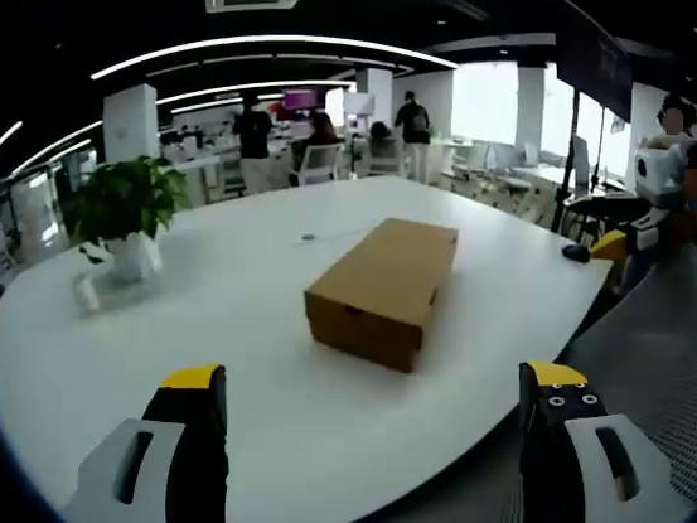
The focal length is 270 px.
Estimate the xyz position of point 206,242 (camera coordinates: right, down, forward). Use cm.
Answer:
(-42.1, -5.1, 70.5)

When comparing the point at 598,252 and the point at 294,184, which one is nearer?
the point at 598,252

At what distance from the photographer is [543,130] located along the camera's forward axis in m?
3.35

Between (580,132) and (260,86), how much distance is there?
22.885 feet

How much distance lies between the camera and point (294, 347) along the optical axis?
0.37 m

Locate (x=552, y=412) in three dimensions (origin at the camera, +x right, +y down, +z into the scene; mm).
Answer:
(65, 51, 57)

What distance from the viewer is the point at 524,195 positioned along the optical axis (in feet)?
10.13

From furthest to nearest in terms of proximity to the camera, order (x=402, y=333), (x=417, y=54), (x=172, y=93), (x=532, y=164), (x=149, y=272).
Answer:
(x=172, y=93), (x=417, y=54), (x=532, y=164), (x=149, y=272), (x=402, y=333)

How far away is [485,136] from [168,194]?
5544 millimetres

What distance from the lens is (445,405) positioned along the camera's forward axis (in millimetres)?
272

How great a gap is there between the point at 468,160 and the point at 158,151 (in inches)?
233.72

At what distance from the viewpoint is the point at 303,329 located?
40.7 cm

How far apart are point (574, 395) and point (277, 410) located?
303mm

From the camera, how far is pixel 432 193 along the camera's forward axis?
3.521ft

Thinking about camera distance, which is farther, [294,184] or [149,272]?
[294,184]

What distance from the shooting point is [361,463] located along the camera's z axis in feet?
0.72

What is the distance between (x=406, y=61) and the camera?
16.203 feet
